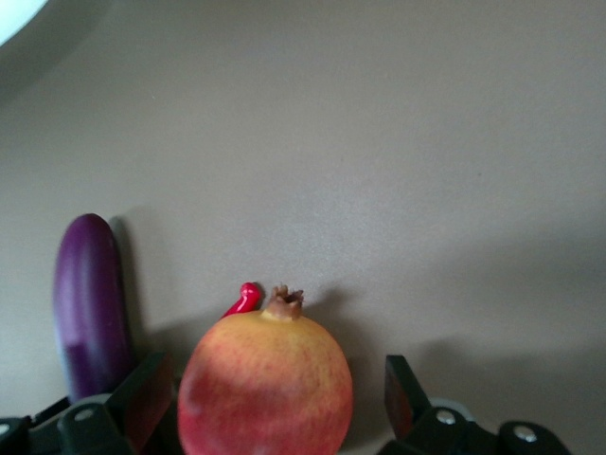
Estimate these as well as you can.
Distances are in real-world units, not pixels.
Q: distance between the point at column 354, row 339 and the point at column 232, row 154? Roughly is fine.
0.13 m
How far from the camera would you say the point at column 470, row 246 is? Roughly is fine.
0.17 m
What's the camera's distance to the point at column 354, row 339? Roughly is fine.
0.19 m
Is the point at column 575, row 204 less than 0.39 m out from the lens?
yes
